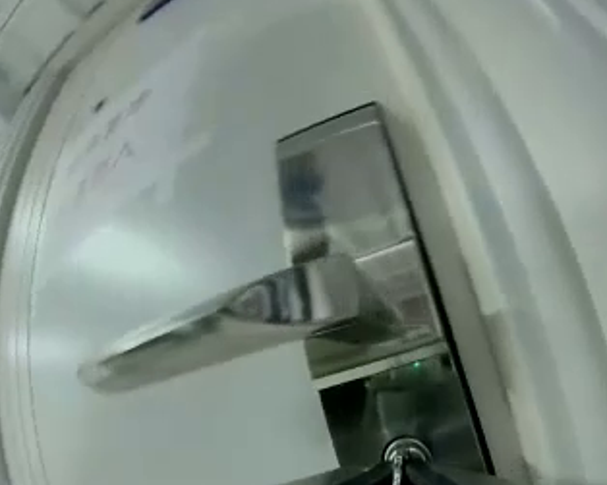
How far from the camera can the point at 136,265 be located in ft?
0.805

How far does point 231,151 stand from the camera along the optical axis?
0.236m

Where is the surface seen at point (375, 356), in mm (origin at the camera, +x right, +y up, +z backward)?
(30, -49, -116)

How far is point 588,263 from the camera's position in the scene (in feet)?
0.228

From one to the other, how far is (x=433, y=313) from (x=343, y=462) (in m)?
0.085

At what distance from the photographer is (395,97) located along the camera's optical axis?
0.594 feet

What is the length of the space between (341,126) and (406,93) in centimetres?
4.5

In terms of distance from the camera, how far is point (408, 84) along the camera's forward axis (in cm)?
16.6

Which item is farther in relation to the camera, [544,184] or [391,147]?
[391,147]

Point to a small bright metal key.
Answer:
(397,478)

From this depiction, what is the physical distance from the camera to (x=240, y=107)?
255mm

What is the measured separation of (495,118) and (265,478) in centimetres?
21.4

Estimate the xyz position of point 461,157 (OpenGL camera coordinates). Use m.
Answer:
(0.063, 0.039, -0.113)

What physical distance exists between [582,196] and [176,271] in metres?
0.239

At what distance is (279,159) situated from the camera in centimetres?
20.1

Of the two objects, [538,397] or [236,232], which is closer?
[538,397]

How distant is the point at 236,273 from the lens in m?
0.188

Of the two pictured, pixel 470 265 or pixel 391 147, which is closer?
pixel 470 265
